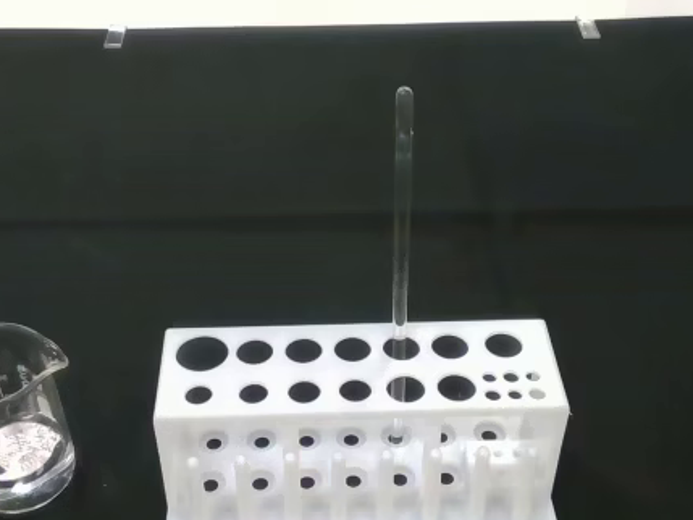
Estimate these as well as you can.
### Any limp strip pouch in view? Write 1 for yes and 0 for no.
0

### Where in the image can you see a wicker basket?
The camera can't see the wicker basket from here.

### Find a white rack and give the pixel.
(x=362, y=440)

